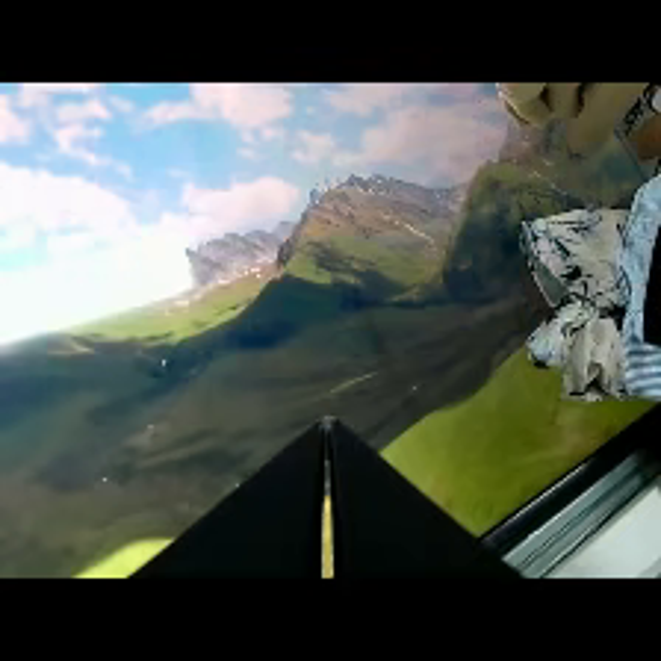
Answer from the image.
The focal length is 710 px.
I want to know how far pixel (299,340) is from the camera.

Approx. 69.4 cm.

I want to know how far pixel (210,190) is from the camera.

Approx. 71.2 cm.

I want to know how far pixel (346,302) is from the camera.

Approx. 73.4 cm.

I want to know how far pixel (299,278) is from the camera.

Approx. 72.0 cm.

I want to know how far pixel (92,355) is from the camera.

Approx. 59.8 cm.

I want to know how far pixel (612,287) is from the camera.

Approx. 85.2 cm.

